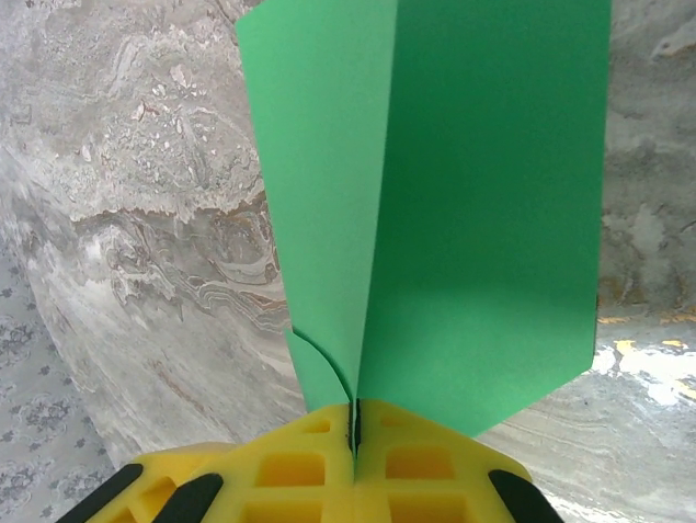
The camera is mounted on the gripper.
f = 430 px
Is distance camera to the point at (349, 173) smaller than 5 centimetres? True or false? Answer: false
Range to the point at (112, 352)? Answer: approx. 37.2 centimetres
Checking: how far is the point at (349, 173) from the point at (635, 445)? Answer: approx. 9.8 centimetres
